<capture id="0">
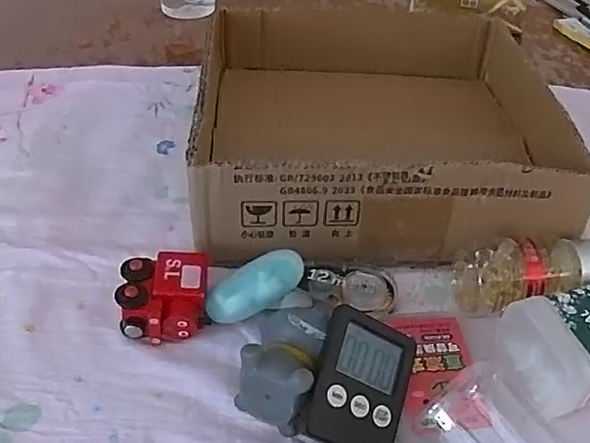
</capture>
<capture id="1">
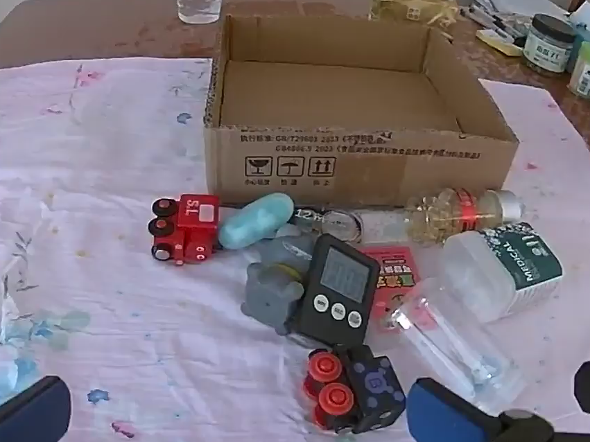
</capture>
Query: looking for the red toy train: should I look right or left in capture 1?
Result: Left.
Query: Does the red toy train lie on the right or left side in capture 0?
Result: Left.
